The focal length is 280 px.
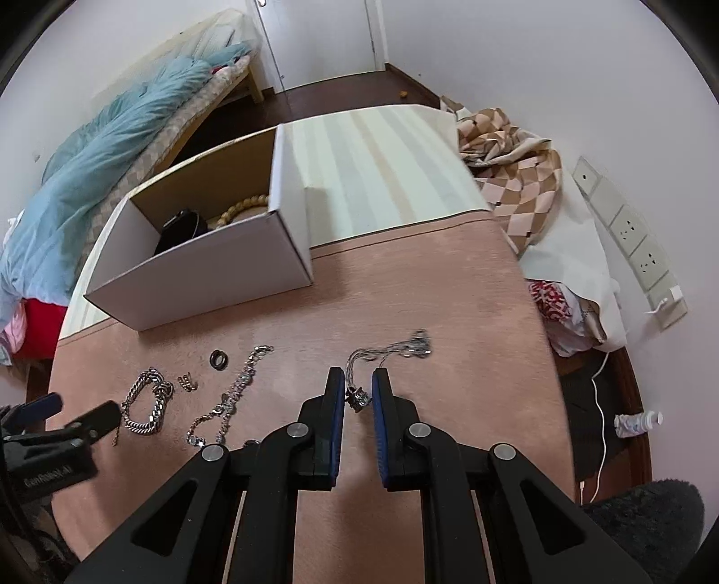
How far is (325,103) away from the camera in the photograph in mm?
1407

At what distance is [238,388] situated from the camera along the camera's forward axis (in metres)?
0.16

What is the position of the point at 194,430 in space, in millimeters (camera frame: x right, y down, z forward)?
(-110, 84, 150)

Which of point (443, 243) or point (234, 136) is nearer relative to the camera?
point (443, 243)

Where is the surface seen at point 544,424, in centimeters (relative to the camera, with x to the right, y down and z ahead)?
(10.8, 6.9, 12.2)

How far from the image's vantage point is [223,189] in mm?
224

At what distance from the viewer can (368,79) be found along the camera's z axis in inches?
62.70

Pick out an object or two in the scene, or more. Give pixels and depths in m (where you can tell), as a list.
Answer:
- chunky silver chain bracelet [148, 404]
- thin sparkly chain [233, 391]
- open white cardboard box [215, 274]: 0.157 m
- silver pendant necklace [395, 350]
- small black ring [219, 359]

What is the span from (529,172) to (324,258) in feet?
1.97

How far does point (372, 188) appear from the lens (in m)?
0.23

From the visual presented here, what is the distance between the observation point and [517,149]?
51.0 cm

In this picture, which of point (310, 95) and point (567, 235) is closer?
point (567, 235)

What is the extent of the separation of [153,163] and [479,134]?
86.1 centimetres

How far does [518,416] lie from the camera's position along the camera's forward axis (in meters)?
0.13

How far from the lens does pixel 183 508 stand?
44 mm

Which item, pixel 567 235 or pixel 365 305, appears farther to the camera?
pixel 567 235

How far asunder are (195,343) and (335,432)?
0.16 metres

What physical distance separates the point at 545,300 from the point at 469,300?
1.302 ft
